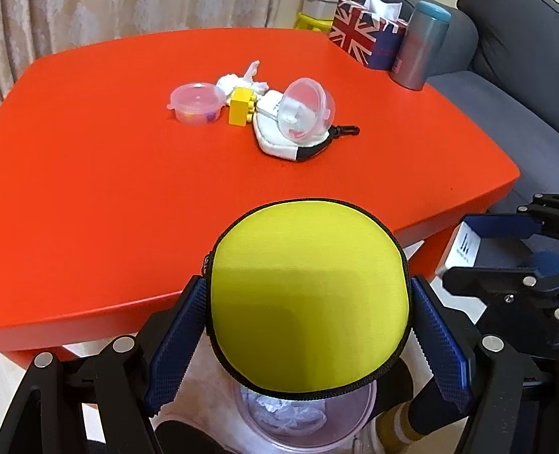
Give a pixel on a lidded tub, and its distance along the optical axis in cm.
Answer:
(195, 103), 30.4 cm

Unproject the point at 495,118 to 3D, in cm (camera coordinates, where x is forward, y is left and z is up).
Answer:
(58.1, -52.2, 25.7)

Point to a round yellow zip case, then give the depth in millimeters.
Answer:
(308, 300), 100 millimeters

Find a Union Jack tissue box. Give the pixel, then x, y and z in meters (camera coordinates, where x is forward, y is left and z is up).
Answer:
(363, 34), at (0.464, -0.146, 0.347)

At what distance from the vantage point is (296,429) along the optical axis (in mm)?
467

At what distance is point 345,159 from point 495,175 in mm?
228

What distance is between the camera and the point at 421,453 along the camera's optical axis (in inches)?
19.41

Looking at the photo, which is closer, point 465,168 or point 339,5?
point 465,168

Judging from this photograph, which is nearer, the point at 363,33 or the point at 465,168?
the point at 465,168

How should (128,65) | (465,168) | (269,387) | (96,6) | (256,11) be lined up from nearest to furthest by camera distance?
(269,387) < (465,168) < (128,65) < (96,6) < (256,11)

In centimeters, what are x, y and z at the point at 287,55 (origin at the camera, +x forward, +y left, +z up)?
(46.7, -0.9, 29.0)

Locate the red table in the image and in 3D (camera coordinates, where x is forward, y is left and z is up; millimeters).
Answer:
(105, 189), at (232, 149, 28)

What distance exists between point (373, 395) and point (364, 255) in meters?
0.39

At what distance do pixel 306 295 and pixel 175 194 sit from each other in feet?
0.58

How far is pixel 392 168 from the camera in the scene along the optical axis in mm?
307

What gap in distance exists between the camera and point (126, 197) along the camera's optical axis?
23.1 centimetres

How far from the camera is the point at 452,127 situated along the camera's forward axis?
0.41 metres

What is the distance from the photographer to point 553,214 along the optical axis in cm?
14.1

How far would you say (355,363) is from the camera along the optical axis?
3.68 inches

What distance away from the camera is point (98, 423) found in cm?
45.4

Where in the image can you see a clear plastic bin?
(305,420)

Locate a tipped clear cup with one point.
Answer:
(305, 109)

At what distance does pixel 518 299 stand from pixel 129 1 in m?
1.30
